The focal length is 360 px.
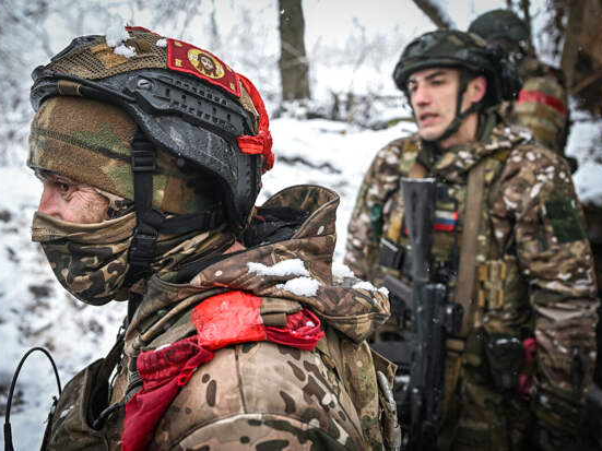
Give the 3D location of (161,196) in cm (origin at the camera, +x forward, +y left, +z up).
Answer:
(127, 50, 10)

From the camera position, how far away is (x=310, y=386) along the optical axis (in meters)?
0.92

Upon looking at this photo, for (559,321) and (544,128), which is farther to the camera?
(544,128)

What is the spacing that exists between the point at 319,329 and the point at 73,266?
873 mm

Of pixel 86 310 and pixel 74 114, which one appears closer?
pixel 74 114

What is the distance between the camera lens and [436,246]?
303 cm

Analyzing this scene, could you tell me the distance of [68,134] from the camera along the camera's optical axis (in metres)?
1.21

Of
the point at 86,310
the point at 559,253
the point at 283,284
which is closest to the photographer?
the point at 283,284

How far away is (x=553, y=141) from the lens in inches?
175

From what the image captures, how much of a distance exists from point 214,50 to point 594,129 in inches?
347

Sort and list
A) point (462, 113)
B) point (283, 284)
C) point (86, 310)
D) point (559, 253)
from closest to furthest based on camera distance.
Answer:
point (283, 284) < point (559, 253) < point (462, 113) < point (86, 310)

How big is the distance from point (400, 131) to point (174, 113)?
3.39 m

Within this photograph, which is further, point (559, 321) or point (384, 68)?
point (384, 68)

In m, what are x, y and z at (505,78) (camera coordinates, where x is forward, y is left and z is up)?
(3.10, -1.72, 1.25)

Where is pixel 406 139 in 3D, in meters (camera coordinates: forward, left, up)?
(3.45, -1.00, 0.82)

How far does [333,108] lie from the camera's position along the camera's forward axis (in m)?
6.15

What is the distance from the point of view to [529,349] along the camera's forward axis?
2836 mm

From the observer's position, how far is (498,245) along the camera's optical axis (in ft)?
9.48

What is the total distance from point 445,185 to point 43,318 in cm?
474

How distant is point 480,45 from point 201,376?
3.36 metres

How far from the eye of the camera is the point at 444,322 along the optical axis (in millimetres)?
2839

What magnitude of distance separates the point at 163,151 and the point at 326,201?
0.69 metres

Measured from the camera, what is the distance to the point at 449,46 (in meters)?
2.96
